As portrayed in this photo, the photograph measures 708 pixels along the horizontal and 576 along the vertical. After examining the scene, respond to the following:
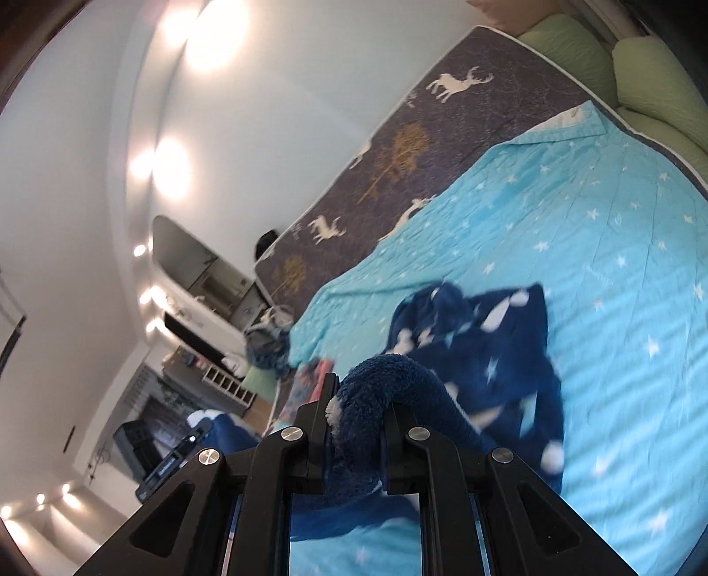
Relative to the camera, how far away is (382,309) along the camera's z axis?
2.804ft

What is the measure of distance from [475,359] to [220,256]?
196.3cm

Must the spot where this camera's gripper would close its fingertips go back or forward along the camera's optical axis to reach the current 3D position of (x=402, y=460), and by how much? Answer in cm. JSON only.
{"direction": "back", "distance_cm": 5.9}

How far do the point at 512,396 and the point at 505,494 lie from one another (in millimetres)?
226

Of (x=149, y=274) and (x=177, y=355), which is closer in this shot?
(x=149, y=274)

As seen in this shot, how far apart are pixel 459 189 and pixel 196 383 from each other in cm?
425.8

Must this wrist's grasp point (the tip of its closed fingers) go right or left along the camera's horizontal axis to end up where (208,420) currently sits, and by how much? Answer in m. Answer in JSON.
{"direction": "left", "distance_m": 0.196}

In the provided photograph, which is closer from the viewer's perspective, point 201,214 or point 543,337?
point 543,337

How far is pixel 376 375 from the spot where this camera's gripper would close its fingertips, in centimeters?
3.6

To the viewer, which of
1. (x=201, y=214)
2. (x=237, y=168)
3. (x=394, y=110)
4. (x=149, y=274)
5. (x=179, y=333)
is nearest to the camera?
(x=394, y=110)

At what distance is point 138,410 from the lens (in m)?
3.267

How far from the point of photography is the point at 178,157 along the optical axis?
1.317 metres

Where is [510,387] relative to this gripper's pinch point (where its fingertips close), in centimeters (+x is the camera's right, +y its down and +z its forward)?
(15.8, 4.3, 11.0)

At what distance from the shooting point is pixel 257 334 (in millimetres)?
1421

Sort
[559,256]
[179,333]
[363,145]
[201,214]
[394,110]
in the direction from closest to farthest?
1. [559,256]
2. [394,110]
3. [363,145]
4. [201,214]
5. [179,333]

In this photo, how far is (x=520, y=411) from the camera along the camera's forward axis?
223 mm

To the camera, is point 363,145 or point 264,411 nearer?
point 363,145

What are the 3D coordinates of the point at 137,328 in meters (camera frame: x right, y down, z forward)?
(-3.157, 0.260, 3.031)

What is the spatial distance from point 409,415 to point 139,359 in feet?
15.752

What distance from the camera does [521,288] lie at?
12.92 inches

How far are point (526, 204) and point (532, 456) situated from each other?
0.585m

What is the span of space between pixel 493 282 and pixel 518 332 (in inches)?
6.56

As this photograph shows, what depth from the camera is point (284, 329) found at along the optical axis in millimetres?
1438

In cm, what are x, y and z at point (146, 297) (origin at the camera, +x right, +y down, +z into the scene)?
(-261.0, -16.4, 268.4)

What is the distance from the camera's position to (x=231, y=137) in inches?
46.49

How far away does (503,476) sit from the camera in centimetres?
5.4

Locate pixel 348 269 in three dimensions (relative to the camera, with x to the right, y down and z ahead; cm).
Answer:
(-3.1, -17.6, 116.7)
